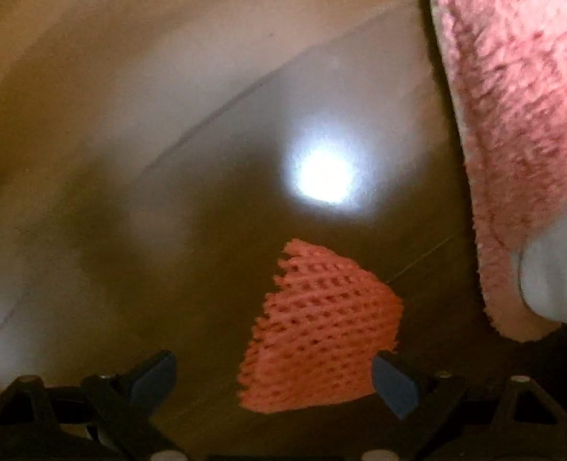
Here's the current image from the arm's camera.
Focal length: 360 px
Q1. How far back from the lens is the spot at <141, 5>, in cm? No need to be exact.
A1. Around 17 centimetres.

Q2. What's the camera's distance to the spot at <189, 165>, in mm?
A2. Roughly 190 millimetres from the viewpoint.

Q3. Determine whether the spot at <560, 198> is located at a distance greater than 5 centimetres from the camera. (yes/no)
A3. Yes

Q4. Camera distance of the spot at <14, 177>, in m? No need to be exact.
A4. It's about 0.19 metres away.

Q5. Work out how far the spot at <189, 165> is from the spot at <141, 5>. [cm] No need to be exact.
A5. I get 11 centimetres.

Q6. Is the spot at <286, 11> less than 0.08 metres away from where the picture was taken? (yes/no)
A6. No

